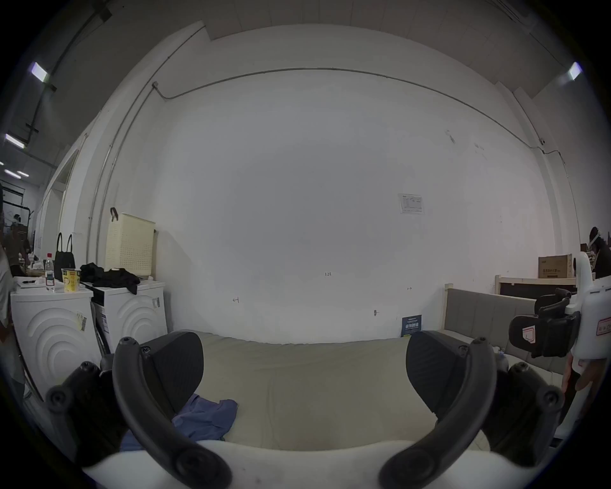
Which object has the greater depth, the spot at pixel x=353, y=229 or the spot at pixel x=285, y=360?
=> I'd go with the spot at pixel x=353, y=229.
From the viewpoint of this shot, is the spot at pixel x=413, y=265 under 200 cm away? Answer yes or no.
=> Yes.
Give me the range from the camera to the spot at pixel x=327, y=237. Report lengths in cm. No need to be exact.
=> About 121 cm from the camera.
